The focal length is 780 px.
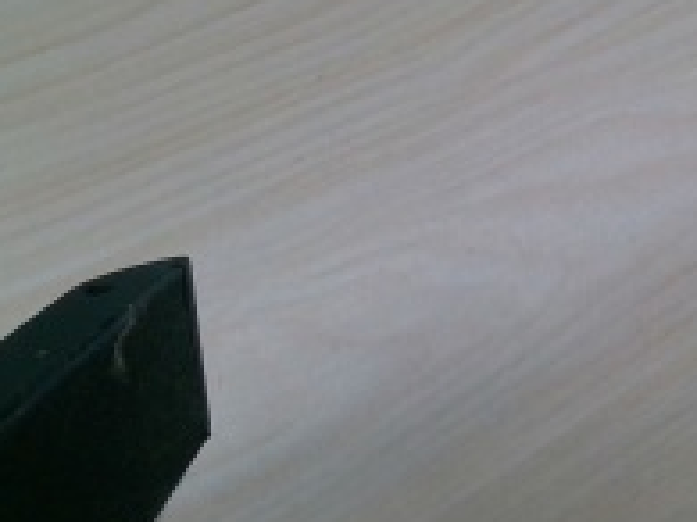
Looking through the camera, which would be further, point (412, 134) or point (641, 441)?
point (412, 134)

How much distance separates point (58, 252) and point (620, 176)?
0.455ft

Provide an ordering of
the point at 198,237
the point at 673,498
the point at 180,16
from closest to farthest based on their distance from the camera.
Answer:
the point at 673,498 → the point at 198,237 → the point at 180,16

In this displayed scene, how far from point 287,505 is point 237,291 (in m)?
0.05

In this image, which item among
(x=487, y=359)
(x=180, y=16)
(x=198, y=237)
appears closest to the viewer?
(x=487, y=359)

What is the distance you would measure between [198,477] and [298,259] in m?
0.05

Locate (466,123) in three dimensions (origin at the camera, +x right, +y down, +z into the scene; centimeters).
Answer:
(3.1, -3.6, 20.1)

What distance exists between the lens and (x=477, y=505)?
6.16 inches

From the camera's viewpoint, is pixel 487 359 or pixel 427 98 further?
pixel 427 98

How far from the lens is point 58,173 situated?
0.710 ft

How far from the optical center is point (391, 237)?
0.19 metres

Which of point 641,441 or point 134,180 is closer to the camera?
point 641,441

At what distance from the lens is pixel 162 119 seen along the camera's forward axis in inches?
8.64

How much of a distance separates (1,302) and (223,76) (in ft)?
0.26

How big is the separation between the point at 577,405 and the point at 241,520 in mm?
73

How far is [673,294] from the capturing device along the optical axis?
0.17m

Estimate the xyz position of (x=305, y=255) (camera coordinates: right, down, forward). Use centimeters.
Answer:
(-0.9, -0.1, 19.1)

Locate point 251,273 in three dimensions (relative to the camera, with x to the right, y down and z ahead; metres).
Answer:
(-0.022, 0.003, 0.191)

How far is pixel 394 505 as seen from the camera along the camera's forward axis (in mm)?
160

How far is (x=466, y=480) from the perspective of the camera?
0.16 m

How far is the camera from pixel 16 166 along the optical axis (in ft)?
0.72

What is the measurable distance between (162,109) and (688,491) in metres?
0.16

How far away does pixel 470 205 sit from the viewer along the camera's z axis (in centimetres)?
18.9
